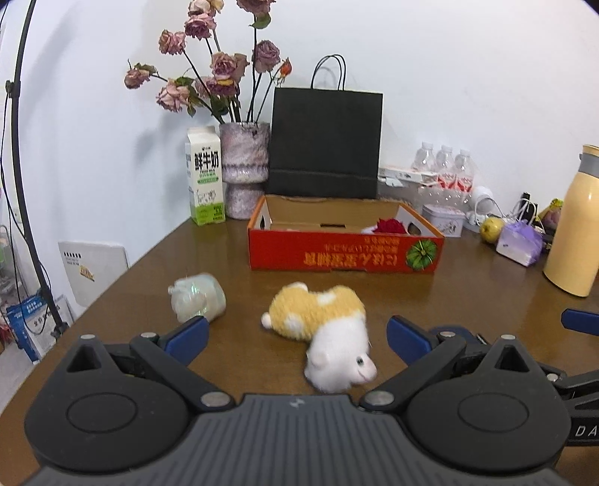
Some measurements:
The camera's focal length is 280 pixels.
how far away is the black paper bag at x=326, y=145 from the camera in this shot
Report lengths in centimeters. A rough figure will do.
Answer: 61
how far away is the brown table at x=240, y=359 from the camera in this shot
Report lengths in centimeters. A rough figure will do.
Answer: 27
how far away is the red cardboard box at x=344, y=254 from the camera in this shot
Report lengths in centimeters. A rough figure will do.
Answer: 44
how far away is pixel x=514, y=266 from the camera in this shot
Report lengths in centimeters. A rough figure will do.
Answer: 49
